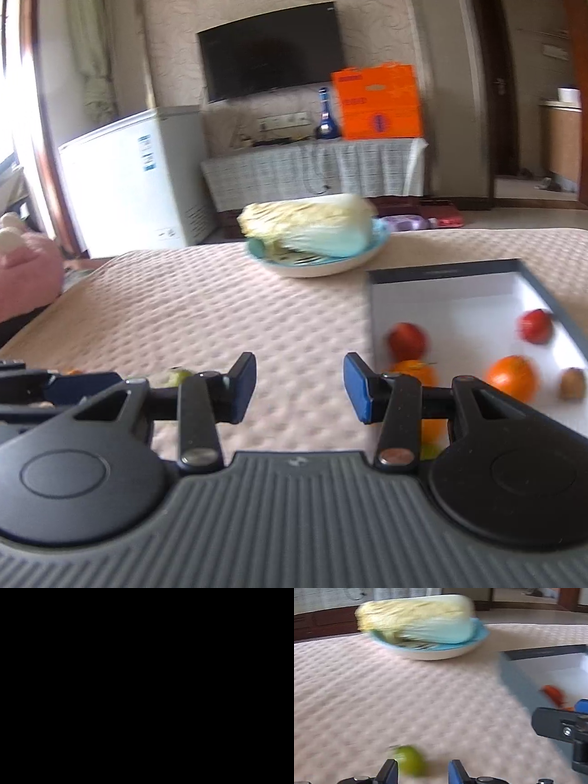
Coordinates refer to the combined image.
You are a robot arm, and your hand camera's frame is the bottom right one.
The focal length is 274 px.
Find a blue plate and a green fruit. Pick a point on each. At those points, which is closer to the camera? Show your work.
Blue plate: at (443, 652), depth ≈ 39.4 cm
Green fruit: at (410, 765), depth ≈ 23.0 cm
Comparison: 23.0 < 39.4
Closer to the camera: green fruit
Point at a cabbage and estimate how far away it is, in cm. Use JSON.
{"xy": [417, 625], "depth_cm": 42.8}
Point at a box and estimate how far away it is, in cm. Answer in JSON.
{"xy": [541, 654], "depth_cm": 37.5}
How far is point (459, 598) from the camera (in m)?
0.433
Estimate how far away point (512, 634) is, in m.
0.520
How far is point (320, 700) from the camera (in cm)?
34.1
